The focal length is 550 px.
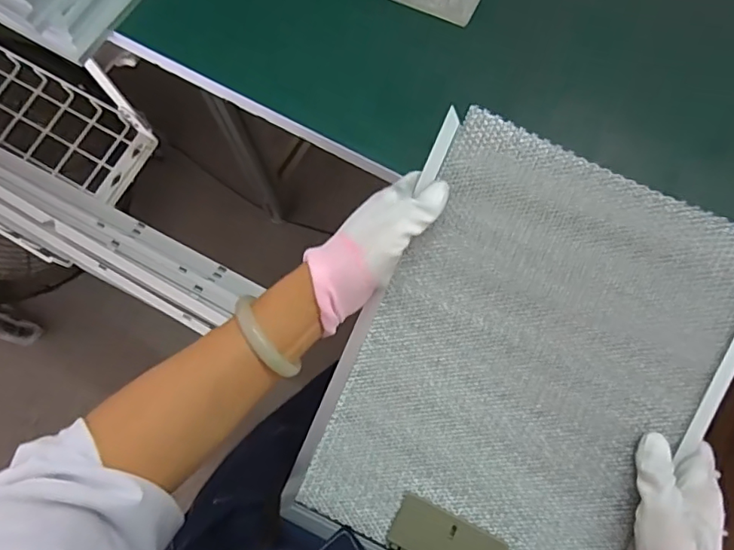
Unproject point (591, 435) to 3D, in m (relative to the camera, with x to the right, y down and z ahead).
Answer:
(0.168, 0.120, 0.401)

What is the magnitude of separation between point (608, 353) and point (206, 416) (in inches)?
11.40

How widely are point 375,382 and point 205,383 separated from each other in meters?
0.128

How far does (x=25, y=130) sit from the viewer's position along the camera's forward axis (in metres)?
0.695

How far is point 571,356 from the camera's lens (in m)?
0.406

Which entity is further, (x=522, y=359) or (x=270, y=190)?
(x=270, y=190)

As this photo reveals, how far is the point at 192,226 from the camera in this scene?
124.5cm

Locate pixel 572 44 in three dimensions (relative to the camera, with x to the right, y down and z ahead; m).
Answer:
(0.178, -0.200, 0.463)

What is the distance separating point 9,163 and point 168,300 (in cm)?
28.1

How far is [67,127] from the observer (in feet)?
2.271

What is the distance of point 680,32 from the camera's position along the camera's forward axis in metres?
0.458

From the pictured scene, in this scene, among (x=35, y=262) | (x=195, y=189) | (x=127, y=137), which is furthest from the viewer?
(x=195, y=189)

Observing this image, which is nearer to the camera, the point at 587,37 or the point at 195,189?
the point at 587,37

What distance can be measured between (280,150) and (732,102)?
0.812 meters

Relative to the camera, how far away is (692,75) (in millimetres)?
447

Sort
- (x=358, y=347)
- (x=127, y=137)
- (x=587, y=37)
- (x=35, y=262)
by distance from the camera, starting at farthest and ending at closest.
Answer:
1. (x=35, y=262)
2. (x=127, y=137)
3. (x=587, y=37)
4. (x=358, y=347)

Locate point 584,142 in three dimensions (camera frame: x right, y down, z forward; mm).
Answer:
(179, -109, 439)

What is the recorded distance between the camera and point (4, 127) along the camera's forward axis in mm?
703

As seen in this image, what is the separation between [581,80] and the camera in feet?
1.489

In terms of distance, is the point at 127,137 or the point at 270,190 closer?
the point at 127,137

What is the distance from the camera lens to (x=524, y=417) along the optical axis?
0.410 m

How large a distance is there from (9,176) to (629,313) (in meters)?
0.677

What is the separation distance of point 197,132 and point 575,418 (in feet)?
3.381
